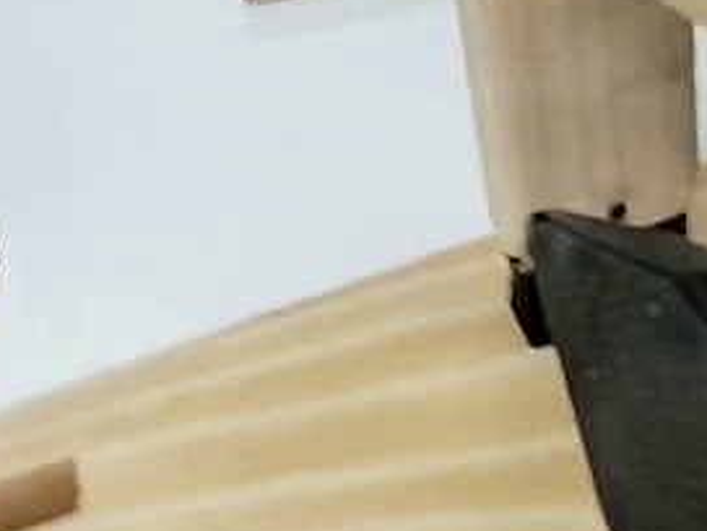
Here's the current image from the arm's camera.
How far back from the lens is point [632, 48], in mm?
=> 129 mm
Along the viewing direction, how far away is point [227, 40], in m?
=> 0.30 m
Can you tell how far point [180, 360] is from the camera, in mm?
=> 188 mm
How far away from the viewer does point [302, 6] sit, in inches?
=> 12 in
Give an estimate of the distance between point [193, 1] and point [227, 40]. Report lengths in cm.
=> 3 cm
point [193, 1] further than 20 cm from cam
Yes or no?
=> yes
